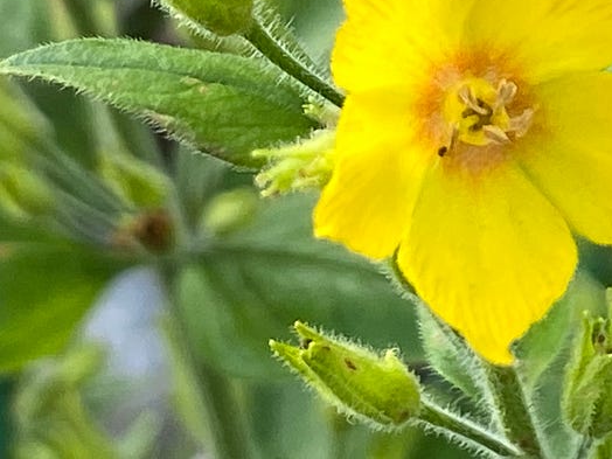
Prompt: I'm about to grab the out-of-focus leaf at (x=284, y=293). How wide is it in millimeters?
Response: 17

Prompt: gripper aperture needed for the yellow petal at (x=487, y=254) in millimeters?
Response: 11

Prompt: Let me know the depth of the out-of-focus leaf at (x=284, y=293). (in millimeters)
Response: 188

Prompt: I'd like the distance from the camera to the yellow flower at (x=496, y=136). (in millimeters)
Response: 131

